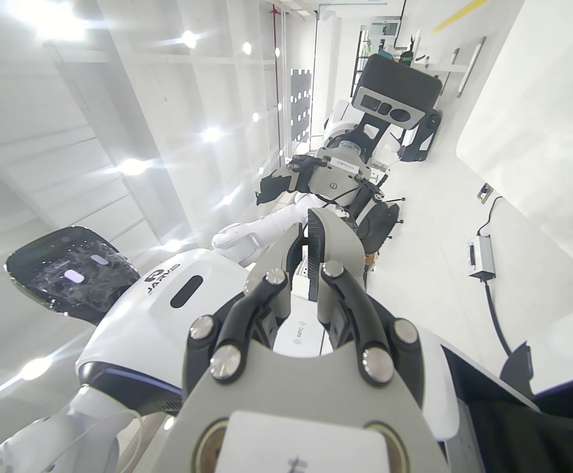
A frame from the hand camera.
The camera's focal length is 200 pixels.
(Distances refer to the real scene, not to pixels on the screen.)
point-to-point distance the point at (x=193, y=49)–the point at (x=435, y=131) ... 5.26 metres
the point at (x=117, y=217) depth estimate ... 3.94 metres
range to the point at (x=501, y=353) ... 1.04 metres
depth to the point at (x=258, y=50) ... 5.96 metres
